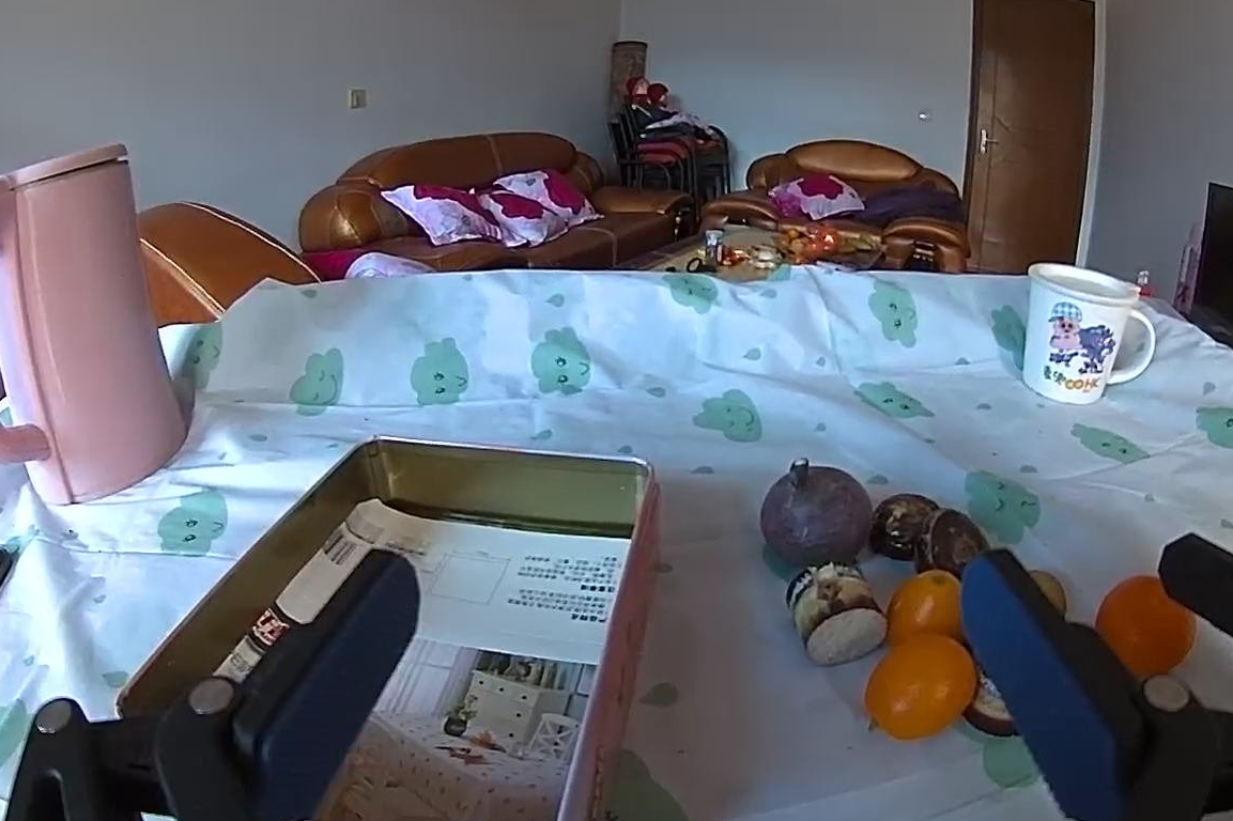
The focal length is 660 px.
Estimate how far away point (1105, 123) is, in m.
3.498
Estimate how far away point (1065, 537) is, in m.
0.293
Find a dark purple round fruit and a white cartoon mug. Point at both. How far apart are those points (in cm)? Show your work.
Dark purple round fruit: at (815, 517), depth ≈ 27.0 cm
White cartoon mug: at (1077, 310), depth ≈ 43.7 cm
Offset in the image plane ≈ 26.7 cm
Depth offset = 43.7 − 27.0 = 16.7 cm
Total distance = √(offset in the image plane² + depth offset²) = √(26.7² + 16.7²) = 31.5 cm
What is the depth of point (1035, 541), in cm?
29.3
